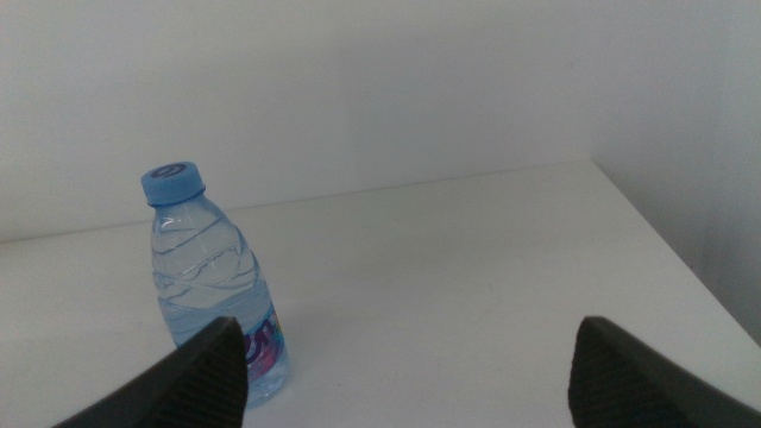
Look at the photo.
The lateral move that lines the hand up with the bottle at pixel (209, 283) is 4.2 in to the left.
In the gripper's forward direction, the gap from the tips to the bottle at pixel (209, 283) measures 7.1 in.
